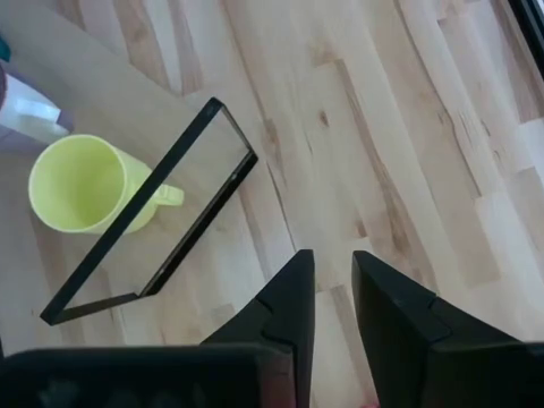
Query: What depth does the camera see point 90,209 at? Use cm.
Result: 40.1
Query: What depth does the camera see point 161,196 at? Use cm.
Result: 37.1
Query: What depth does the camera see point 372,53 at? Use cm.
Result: 45.8
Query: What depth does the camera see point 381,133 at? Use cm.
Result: 44.3
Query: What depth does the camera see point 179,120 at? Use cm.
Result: 43.0
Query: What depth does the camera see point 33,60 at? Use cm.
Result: 46.4
